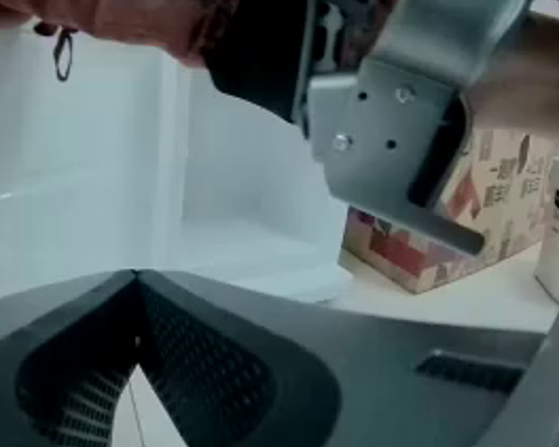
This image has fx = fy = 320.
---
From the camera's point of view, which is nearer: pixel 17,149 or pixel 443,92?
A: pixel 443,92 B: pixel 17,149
A: pixel 443,92

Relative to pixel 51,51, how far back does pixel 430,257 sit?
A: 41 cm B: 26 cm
A: 41 cm

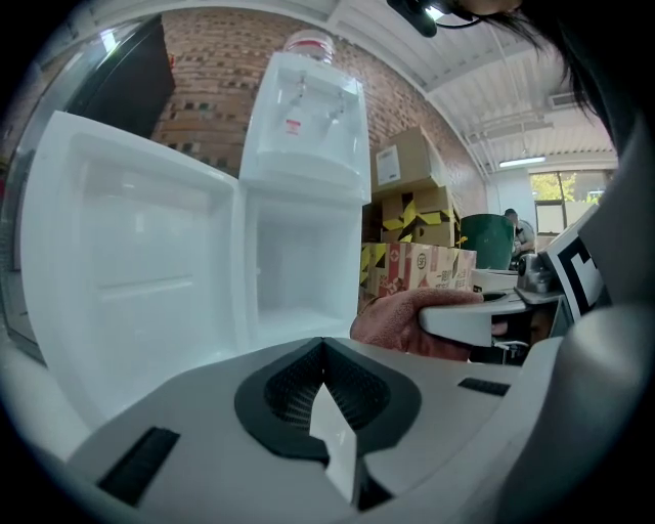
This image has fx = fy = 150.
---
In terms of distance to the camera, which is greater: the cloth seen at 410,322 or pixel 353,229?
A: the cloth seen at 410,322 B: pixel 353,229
B: pixel 353,229

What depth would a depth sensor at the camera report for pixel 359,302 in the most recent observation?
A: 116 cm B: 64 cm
B: 64 cm

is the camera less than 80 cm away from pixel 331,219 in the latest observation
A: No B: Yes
B: Yes

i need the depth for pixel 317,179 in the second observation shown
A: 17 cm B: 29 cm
B: 29 cm

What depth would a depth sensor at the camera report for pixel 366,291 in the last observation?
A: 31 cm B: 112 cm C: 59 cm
C: 59 cm

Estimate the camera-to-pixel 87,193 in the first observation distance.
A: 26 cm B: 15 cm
A: 26 cm

